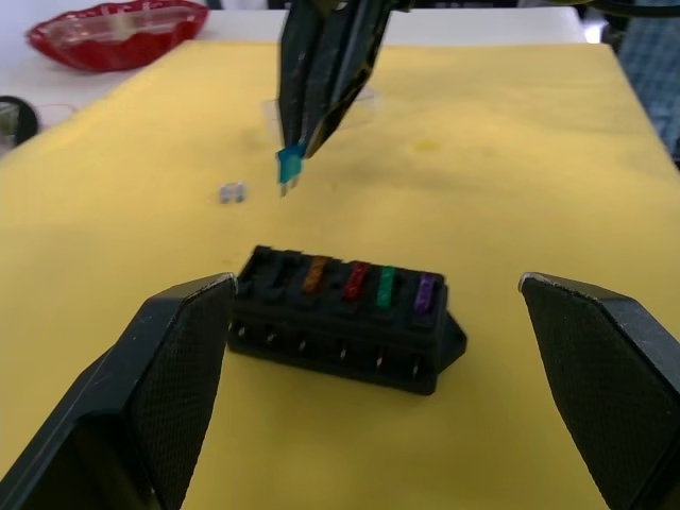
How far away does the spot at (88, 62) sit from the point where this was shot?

50.8cm

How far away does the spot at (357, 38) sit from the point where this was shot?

15.3cm

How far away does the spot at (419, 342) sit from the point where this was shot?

15.4cm

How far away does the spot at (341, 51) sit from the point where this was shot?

15.4cm

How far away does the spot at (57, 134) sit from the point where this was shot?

37.1cm

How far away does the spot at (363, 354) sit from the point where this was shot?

16.5cm

